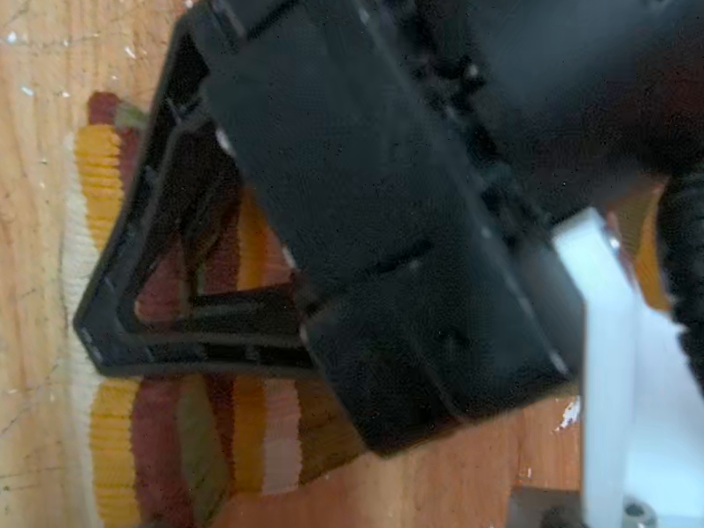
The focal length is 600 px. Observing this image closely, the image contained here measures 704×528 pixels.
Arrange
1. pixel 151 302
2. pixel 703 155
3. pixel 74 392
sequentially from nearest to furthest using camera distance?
1. pixel 703 155
2. pixel 151 302
3. pixel 74 392

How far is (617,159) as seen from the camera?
0.077 m

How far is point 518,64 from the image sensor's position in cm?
7.2

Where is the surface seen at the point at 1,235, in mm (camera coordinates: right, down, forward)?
(-81, -7, 140)

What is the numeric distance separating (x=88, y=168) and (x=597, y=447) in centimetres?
11.9

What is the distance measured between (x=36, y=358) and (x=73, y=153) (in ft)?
0.153

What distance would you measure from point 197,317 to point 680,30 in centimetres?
10.1

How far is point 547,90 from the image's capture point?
0.237 ft

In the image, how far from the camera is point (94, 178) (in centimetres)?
13.9

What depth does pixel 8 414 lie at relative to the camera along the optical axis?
0.144m

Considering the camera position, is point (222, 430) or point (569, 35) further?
point (222, 430)

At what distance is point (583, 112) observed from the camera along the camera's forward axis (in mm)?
73

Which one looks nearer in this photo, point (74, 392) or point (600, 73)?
point (600, 73)

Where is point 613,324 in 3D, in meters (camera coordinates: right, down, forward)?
(0.035, 0.007, 0.081)

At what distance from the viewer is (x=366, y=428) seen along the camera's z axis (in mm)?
73

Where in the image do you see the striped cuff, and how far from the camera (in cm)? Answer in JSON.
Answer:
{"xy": [119, 469], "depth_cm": 13.4}

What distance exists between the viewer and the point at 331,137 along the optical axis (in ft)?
0.200

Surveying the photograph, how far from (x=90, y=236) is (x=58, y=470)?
0.176 ft
